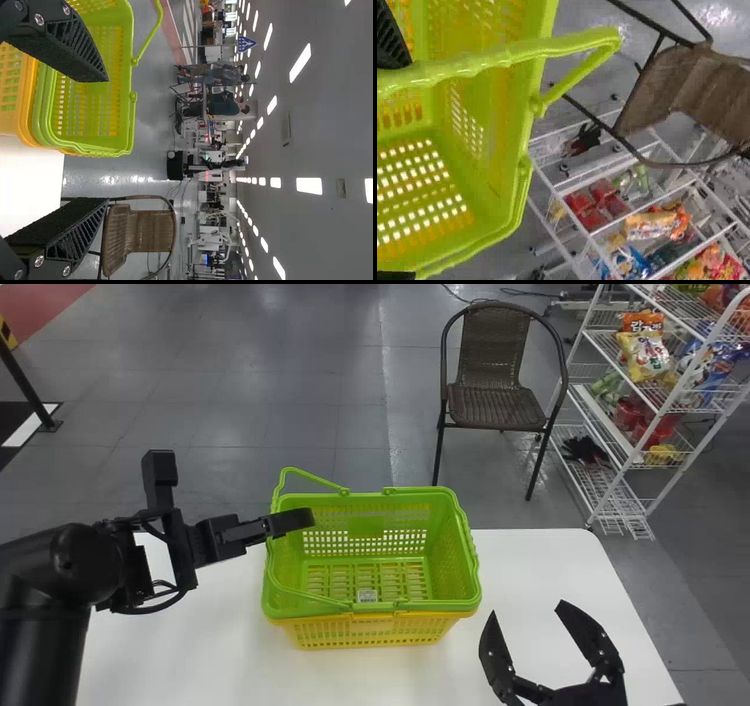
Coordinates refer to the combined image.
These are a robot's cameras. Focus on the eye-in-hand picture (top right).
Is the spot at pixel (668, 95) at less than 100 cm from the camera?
nope
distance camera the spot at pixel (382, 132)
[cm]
about 51.5 cm
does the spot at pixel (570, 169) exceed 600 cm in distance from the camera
nope
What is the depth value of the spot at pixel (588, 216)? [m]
about 1.830 m
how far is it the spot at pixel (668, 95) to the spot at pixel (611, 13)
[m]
about 0.433 m
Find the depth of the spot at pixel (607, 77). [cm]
about 209.1 cm
